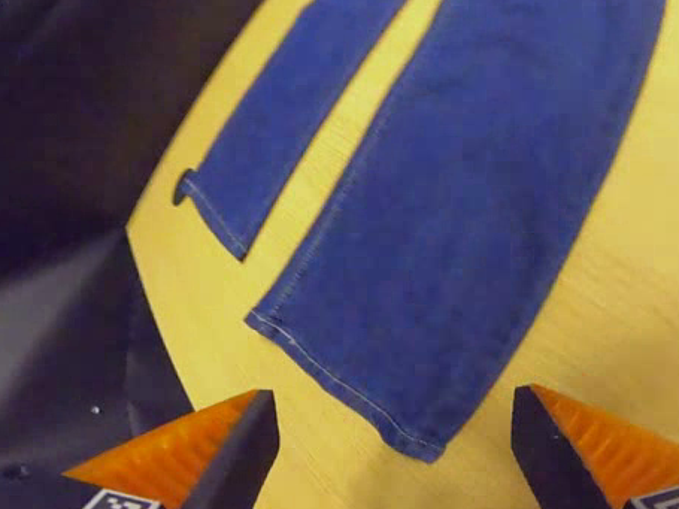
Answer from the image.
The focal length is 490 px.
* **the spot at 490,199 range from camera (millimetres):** 253
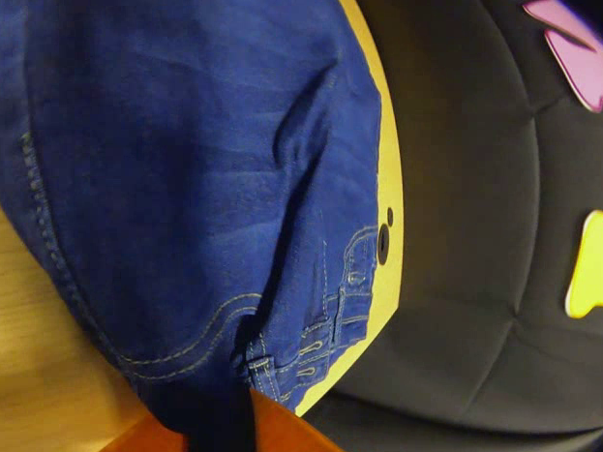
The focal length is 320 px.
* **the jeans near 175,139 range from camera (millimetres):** 98
